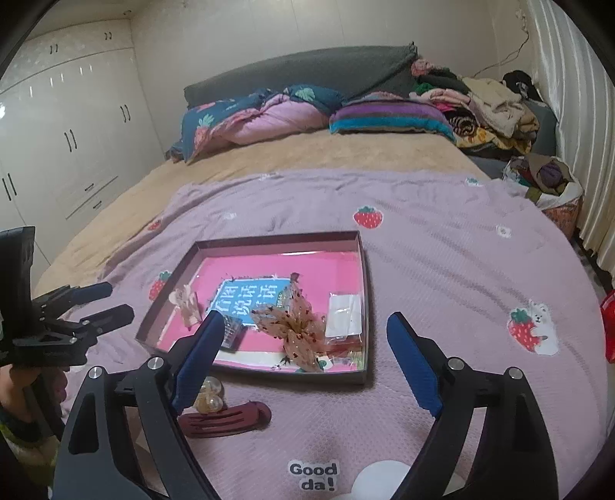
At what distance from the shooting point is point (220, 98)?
1746 mm

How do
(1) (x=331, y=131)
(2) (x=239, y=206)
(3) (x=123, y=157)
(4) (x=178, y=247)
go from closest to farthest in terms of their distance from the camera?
(4) (x=178, y=247) < (2) (x=239, y=206) < (1) (x=331, y=131) < (3) (x=123, y=157)

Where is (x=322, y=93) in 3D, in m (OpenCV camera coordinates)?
(0.094, -0.880, 1.086)

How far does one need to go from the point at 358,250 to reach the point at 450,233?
17.8 cm

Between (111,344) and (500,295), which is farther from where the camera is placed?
(111,344)

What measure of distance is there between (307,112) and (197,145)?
26.20 inches

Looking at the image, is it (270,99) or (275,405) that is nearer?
(275,405)

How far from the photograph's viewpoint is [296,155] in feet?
2.838

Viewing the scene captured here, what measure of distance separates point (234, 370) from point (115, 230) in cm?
87.3

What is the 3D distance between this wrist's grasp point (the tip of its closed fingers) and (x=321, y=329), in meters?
0.127

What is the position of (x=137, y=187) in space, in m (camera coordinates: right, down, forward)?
(-1.070, -0.415, 1.178)

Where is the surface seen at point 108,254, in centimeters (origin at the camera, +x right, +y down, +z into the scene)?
(-63.8, 0.5, 56.7)

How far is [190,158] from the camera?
1251 mm

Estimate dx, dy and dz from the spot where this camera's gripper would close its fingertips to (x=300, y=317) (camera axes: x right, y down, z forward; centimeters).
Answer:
(-0.7, 3.5, 12.6)

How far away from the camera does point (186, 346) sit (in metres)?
0.086

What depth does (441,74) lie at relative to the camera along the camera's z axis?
1.170 meters

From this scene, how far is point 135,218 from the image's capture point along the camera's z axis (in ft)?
2.460

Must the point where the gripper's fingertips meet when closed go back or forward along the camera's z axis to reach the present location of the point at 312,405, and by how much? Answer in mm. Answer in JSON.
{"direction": "forward", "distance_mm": 76}

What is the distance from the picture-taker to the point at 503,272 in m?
0.267

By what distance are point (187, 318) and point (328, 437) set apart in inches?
9.79

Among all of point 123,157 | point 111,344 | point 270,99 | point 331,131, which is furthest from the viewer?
point 123,157

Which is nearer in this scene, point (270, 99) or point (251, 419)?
point (251, 419)

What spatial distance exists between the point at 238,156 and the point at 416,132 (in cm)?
88.5

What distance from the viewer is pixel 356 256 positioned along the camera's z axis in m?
0.371

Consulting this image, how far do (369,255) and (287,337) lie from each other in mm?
190

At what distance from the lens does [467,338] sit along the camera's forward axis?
0.219 metres

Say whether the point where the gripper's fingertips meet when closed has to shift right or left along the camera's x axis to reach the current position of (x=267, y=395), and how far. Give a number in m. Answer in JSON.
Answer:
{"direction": "left", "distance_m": 0.042}
